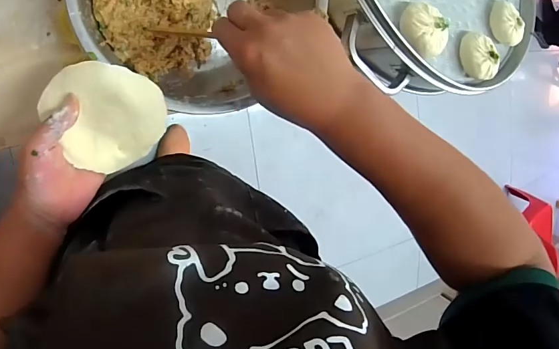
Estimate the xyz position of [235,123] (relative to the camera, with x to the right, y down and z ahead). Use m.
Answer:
(-0.147, -0.171, 1.375)

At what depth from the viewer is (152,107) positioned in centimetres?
36.7

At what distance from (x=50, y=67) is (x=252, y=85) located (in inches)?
9.97

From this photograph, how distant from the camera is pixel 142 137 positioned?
0.380 m

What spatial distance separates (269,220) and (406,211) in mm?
158

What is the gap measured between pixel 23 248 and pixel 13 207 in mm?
41

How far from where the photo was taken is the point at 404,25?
46.7 centimetres

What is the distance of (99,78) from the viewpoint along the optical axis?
0.325 metres

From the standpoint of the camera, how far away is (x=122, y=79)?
0.333 metres

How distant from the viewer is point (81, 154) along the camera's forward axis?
14.02 inches

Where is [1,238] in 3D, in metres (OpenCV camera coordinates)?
(-0.249, 0.060, 0.307)

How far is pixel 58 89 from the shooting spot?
323 mm

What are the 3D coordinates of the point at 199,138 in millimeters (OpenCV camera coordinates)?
(-259, -118, 1319)

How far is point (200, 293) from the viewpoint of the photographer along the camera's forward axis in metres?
0.237

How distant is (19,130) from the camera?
398mm
